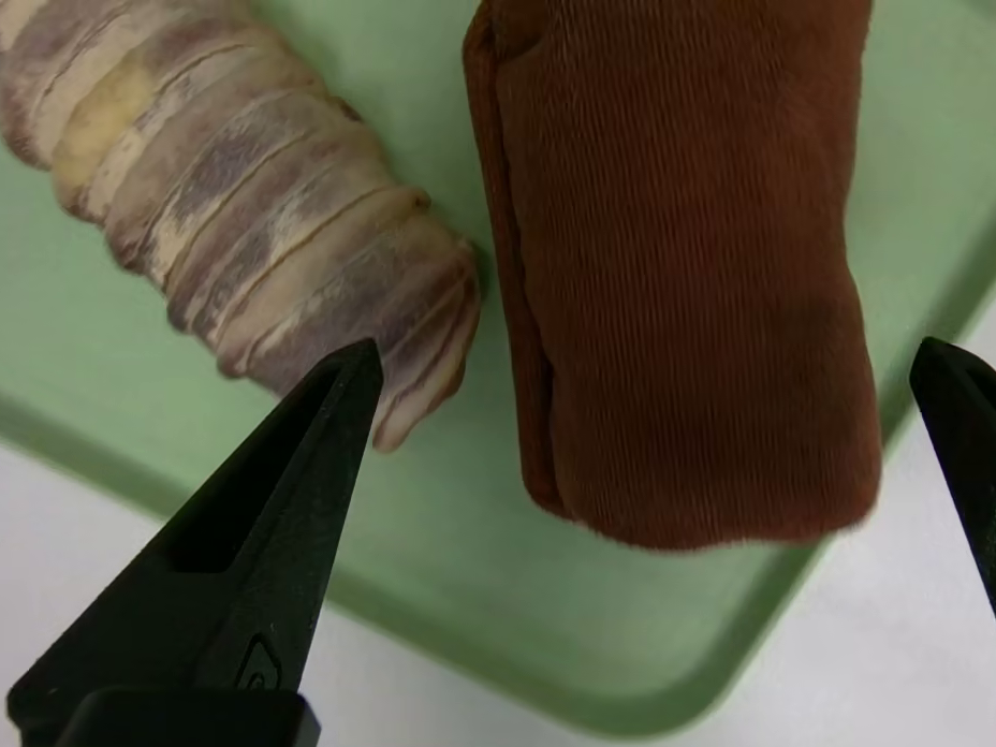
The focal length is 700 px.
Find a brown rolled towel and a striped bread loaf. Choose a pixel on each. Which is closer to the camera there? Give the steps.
Brown rolled towel: pixel (685, 267), depth ≈ 12.6 cm
Striped bread loaf: pixel (215, 182), depth ≈ 14.7 cm
Comparison: 12.6 < 14.7
Closer: brown rolled towel
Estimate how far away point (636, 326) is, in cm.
13.1
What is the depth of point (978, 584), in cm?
20.4
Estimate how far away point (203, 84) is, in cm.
14.5
